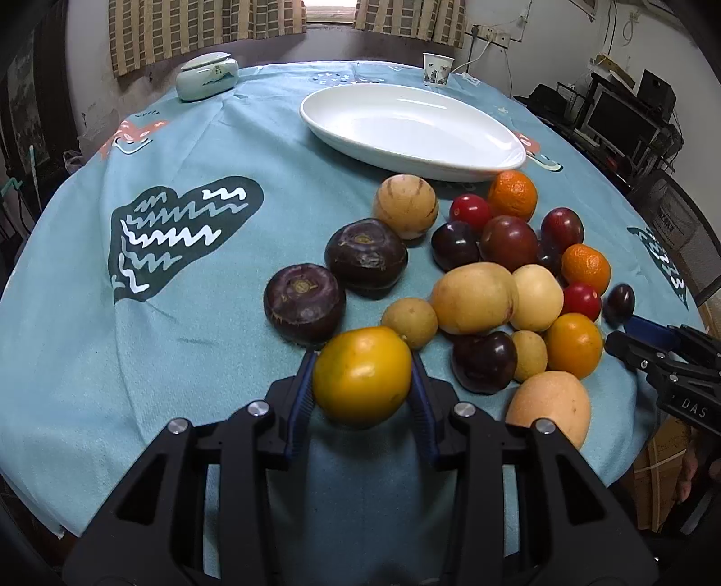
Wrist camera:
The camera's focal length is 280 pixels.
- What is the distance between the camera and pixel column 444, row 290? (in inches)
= 4.9
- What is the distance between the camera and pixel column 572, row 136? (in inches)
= 30.8
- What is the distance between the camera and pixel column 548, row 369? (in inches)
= 4.9
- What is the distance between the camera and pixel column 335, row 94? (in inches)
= 11.7
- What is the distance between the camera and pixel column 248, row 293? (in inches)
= 5.7
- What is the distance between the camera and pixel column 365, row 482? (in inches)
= 3.6
